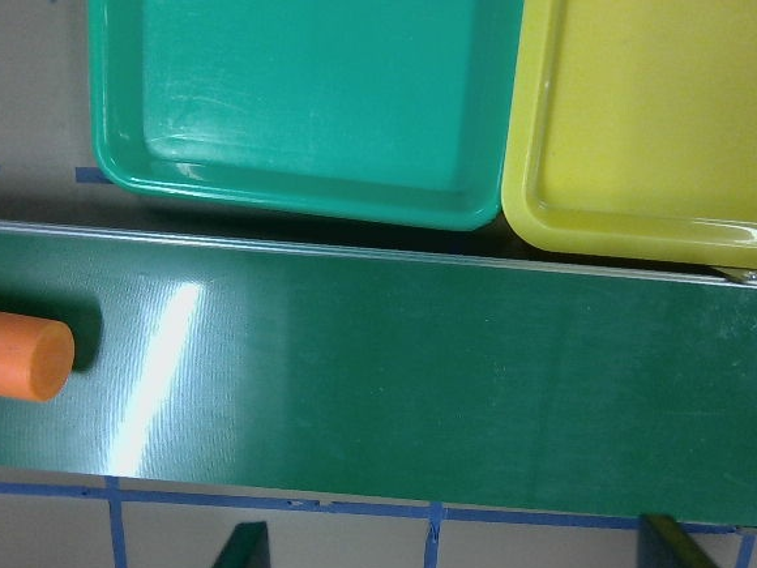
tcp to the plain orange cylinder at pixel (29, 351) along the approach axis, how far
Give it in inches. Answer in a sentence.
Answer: Ignoring sideways offset, the plain orange cylinder at pixel (29, 351) is ahead of the fingertips along the approach axis by 6.1 in.
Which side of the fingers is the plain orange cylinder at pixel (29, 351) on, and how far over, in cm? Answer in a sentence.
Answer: Lining my fingers up with the plain orange cylinder at pixel (29, 351) takes a sideways move of 20.5 cm left.
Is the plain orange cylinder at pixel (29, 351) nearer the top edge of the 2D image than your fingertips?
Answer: Yes.
